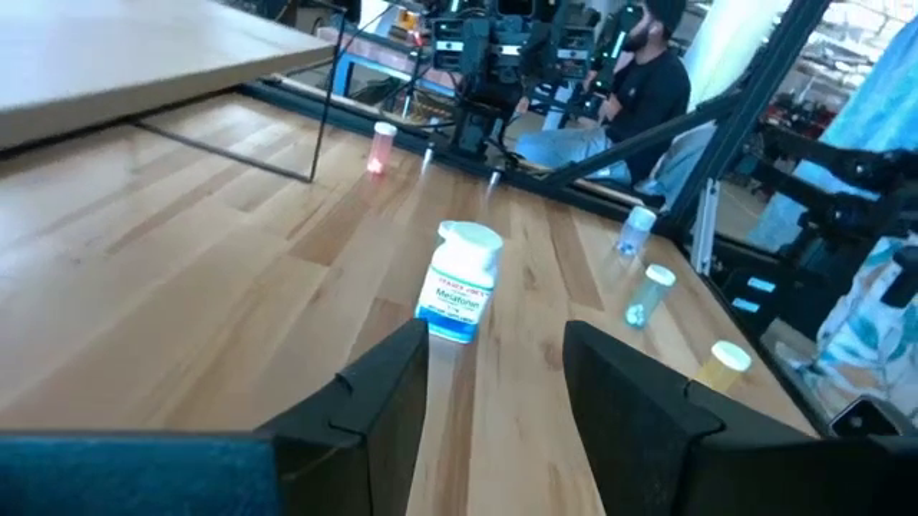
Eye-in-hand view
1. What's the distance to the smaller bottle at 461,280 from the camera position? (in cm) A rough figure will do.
33 centimetres.
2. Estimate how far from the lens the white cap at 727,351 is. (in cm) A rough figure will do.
35 centimetres.
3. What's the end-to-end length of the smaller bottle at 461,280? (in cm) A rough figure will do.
9 centimetres.
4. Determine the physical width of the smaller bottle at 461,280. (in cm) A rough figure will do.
5 centimetres.
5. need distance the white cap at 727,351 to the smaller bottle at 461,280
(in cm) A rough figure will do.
21 centimetres.
